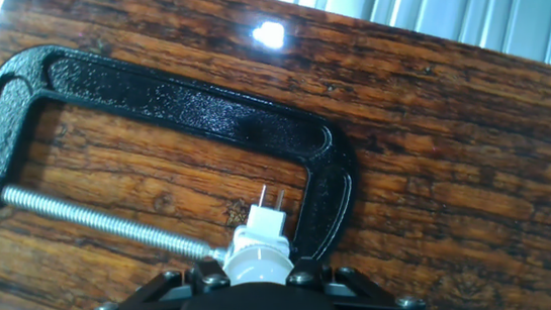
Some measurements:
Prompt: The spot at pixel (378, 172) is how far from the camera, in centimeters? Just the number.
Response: 37.9

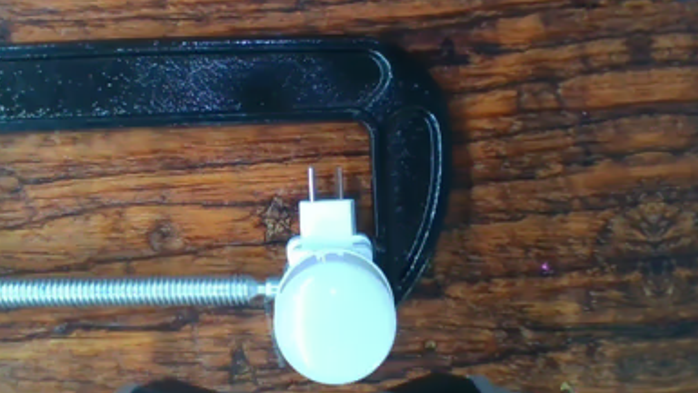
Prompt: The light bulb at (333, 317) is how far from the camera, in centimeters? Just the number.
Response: 32.0

